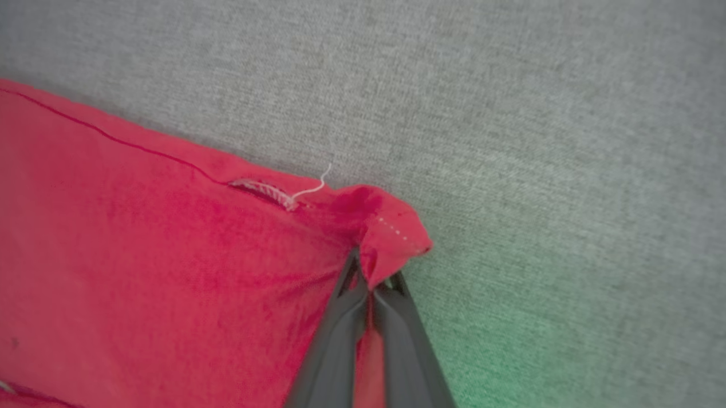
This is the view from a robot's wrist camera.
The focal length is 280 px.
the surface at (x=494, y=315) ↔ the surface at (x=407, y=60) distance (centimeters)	9.3
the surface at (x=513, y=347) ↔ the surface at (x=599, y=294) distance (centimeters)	3.3
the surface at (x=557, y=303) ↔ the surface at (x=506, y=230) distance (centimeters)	2.9
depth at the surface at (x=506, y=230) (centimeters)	9.4
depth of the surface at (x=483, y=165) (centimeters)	9.7
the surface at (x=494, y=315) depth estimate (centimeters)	9.3
